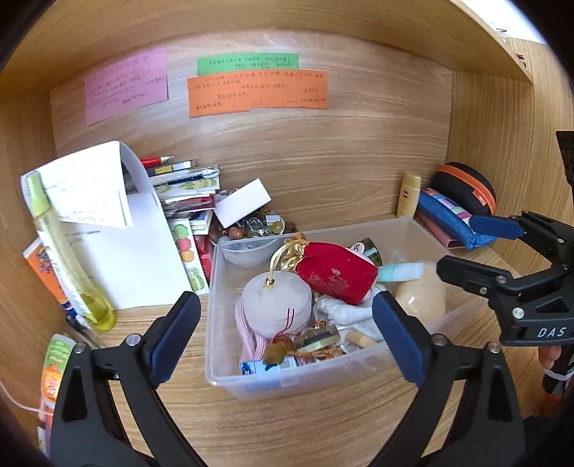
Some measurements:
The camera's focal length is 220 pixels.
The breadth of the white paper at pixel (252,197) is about 1.3 inches.
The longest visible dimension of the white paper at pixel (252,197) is 2.8 inches.
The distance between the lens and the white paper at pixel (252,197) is 10.7 inches.
